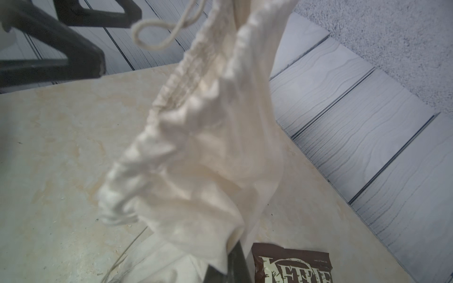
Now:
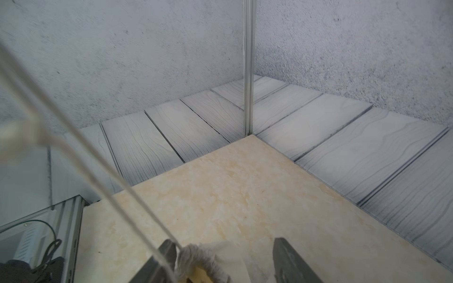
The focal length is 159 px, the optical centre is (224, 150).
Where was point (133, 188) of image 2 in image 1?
[64, 86]
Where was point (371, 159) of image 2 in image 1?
[311, 94]
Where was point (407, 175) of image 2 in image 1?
[332, 111]
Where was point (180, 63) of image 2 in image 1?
out of view
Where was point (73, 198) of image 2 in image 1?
out of view
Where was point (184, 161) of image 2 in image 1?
[133, 68]
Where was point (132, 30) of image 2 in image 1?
out of view
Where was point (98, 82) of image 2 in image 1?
out of view
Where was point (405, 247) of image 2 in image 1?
[311, 169]
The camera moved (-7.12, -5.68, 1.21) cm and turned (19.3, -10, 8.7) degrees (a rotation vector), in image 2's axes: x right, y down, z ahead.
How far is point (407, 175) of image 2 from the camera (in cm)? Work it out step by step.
Same point in image 1: (332, 111)
Lens distortion: small
With the camera's turn undone = (332, 111) rotated by (-19.3, 10, -8.7) degrees = (368, 144)
Disparity in x = 368 − 407 = -39 px
Pixels from centre = 368 − 224 = 144 px
Depth = (focal length × move right − pixels from centre × move ahead) / disparity = (159 × (-7.12) − 144 × 1.21) / (-39) = (-1132.08 − 174.24) / (-39) = -1306.32 / (-39) = 33.5 cm
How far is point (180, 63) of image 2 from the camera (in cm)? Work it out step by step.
Same point in image 1: out of view, so can't triangulate
Depth ≈ 51.7 cm
